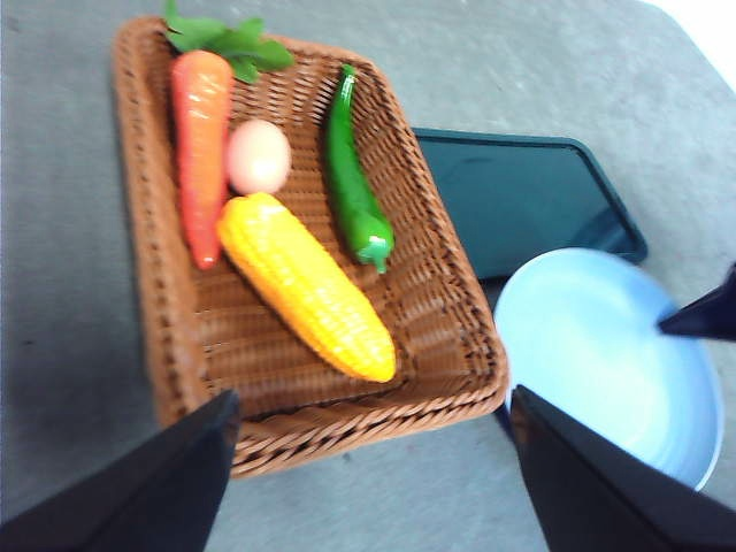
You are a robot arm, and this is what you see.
Relative to my gripper, is the egg on the left or the right? Reply in plain English. To reach the egg, the hand has to go left.
Gripper fingertips — closer to the green pepper or the wicker basket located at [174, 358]? Reply in plain English. For the green pepper versus the wicker basket, the item nearer the tool tip is the wicker basket.
In this wrist-cam shot, is the black tray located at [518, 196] on the left or the right side of the fingers? Reply in plain English. The black tray is positioned to the gripper's right.
Give the lateral move that would center the gripper on the corn. Reply in plain English. The left-right offset of the corn with respect to the end effector is 1.6 inches to the left.
